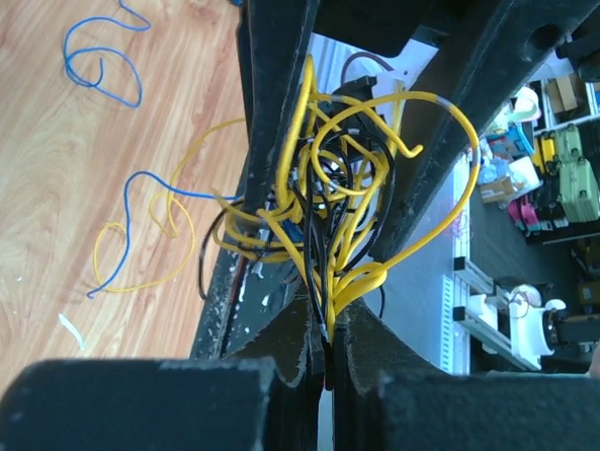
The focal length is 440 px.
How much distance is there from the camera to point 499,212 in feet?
11.853

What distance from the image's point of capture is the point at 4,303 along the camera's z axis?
333mm

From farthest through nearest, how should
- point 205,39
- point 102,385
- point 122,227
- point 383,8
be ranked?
point 205,39 > point 122,227 > point 383,8 > point 102,385

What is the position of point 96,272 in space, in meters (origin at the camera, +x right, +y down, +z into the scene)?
(-0.173, 0.040, 0.385)

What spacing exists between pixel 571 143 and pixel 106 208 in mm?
4265

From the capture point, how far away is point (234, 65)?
55.5 centimetres

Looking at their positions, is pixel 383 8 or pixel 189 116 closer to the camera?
pixel 383 8

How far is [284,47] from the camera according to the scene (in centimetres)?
10.6

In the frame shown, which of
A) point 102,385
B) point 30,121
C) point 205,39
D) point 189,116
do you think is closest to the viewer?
point 102,385

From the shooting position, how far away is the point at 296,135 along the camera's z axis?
129mm

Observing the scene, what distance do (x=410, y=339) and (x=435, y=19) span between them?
0.655m

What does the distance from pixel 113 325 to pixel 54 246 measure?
0.082m

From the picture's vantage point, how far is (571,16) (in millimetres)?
97

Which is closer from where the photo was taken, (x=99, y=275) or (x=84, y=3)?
(x=99, y=275)

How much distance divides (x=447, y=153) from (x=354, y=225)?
0.034 metres

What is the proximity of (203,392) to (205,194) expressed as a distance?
18.22 inches

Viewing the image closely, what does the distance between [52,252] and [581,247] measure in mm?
5003

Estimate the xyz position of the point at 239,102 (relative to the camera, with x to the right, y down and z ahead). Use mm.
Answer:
(-74, -152, 548)

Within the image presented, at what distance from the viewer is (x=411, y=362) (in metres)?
0.075

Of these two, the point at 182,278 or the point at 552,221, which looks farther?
the point at 552,221

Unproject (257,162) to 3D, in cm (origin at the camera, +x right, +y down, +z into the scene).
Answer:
(-1.2, -1.8, 13.0)

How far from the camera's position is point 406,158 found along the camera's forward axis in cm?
13.4

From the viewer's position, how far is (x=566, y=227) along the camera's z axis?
384.0 centimetres
